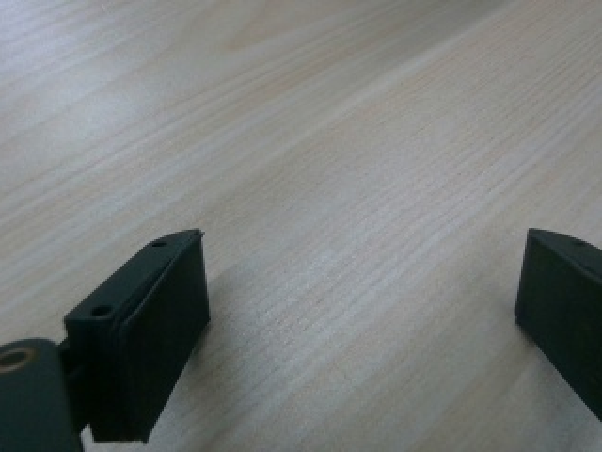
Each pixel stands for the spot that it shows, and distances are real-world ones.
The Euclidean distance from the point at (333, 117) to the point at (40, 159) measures 92 mm.
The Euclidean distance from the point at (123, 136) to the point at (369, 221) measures 83 mm.
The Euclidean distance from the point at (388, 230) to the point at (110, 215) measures 79 mm.
